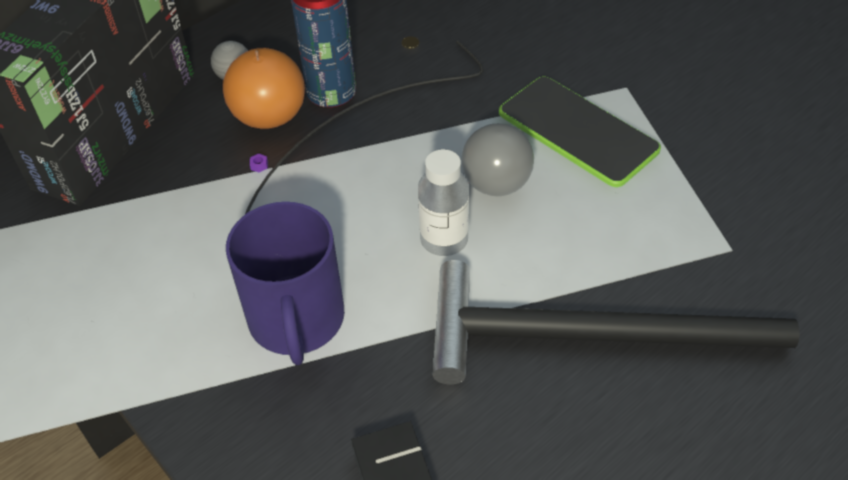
closer one (the phone near <580, 131>, the bottle near <443, 204>) = the bottle
the ball near <497, 159> z-depth = 86.2 cm
distance from camera to the spot at <326, 41> = 93.0 cm
measured depth of the spot at <583, 203> = 90.5 cm
the ball near <497, 159> to the bottle near <443, 204> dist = 8.1 cm
